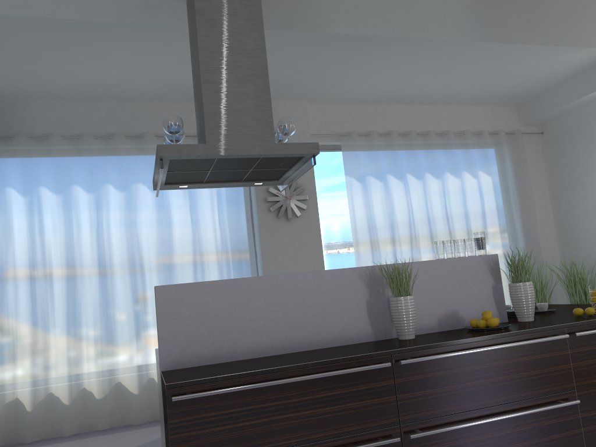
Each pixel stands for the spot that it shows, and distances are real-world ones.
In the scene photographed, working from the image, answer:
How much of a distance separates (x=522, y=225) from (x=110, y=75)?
5.60 m

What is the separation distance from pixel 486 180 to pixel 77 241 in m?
5.24

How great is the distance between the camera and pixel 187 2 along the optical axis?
3476 mm

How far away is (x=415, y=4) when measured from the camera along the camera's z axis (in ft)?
12.6

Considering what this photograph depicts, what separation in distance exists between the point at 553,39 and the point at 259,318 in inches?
150

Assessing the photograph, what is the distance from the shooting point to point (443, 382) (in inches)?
104

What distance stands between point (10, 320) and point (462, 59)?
214 inches

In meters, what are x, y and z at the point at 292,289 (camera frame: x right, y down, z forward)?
(-0.03, 0.38, 2.97)

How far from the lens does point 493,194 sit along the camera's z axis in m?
7.03

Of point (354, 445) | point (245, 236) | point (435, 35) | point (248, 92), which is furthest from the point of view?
point (245, 236)

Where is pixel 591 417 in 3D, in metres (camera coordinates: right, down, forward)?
(1.64, 1.08, 2.88)

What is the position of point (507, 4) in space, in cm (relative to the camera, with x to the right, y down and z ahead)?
(161, -168, 397)

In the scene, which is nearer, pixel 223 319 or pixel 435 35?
pixel 223 319

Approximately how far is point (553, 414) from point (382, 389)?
1.03 metres

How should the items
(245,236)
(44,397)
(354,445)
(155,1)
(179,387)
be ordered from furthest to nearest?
(245,236) → (44,397) → (155,1) → (354,445) → (179,387)

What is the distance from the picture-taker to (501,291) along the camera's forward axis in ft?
11.1

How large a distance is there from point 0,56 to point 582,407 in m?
5.17

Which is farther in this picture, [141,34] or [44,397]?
[44,397]

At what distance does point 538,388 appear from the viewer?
281 centimetres

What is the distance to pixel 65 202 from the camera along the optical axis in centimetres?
543

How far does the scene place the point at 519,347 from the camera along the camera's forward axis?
281 cm

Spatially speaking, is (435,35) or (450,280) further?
(435,35)

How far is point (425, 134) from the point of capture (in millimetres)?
6884
